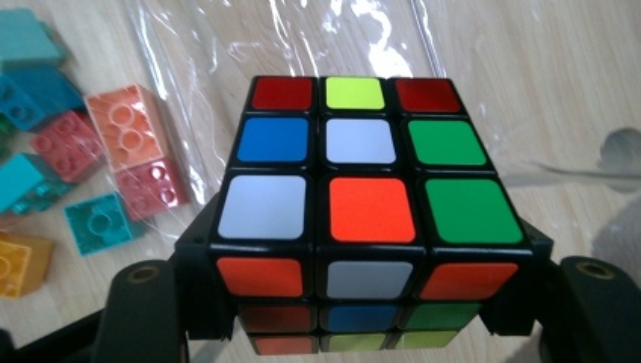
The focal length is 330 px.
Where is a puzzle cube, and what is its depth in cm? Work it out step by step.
Pixel: (356, 198)
Edges: (215, 215), (516, 215)
Apparent size = 516 - 215 = 301 px
Physical size ~ 6.4 cm
Depth = focal length * physical size / apparent size = 330 * 6.4 / 301 = 7.0 cm
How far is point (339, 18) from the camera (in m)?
0.232
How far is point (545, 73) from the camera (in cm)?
25.3
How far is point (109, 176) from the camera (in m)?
0.218
